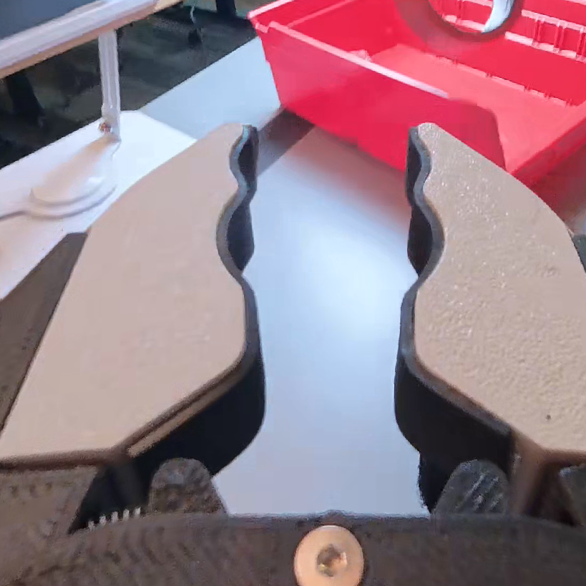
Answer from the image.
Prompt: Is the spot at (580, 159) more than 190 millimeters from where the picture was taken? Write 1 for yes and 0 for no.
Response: 1

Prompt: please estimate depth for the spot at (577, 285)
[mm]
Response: About 83 millimeters.

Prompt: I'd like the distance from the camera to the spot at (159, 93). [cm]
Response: The depth is 206 centimeters.

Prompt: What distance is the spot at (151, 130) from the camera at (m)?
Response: The depth is 0.57 meters.

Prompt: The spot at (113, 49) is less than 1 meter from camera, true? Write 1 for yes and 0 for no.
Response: 1

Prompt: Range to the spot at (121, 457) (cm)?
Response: About 7 centimeters from the camera.

